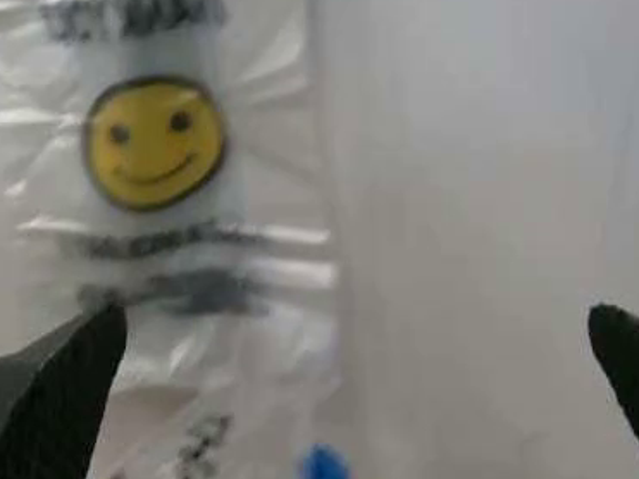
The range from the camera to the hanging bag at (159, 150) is 0.487m.
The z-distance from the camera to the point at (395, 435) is 0.575m.
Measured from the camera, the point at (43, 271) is 0.520m away.
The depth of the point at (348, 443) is 0.582m.
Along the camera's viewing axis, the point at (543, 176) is 0.489m out.
